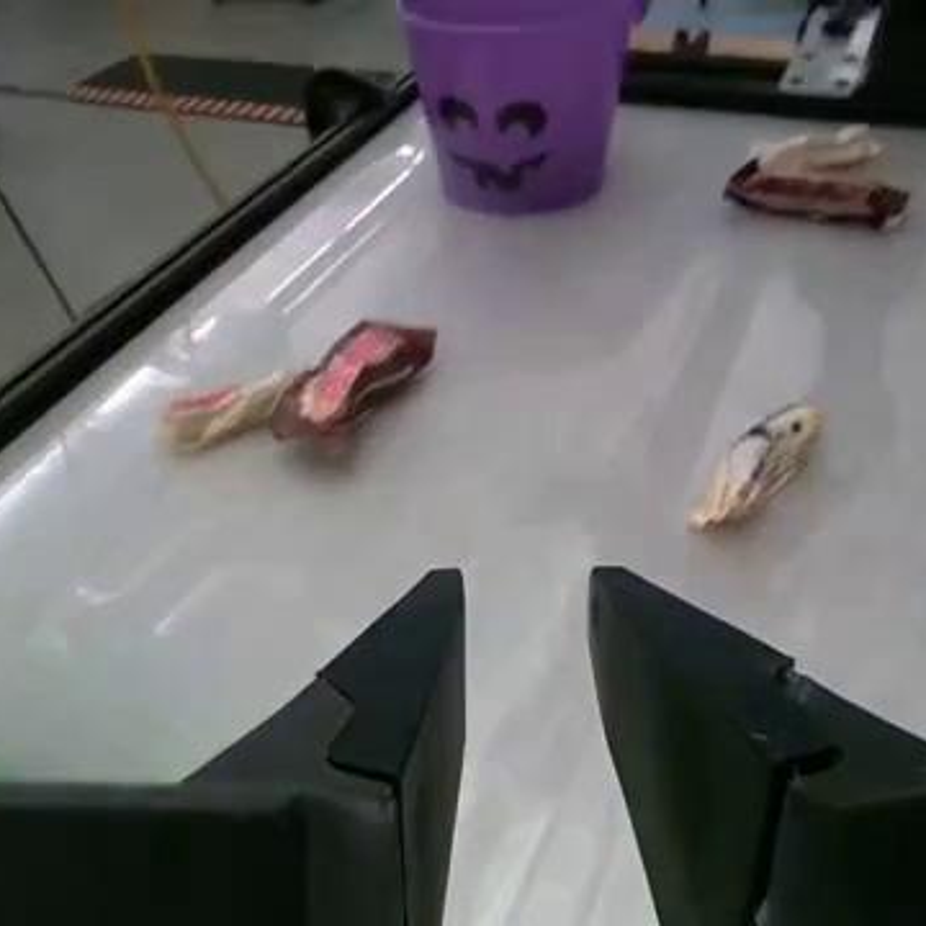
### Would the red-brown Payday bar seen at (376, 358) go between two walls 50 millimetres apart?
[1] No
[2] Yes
[2] Yes

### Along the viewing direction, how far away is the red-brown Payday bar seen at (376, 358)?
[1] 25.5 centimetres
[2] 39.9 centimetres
[2] 39.9 centimetres

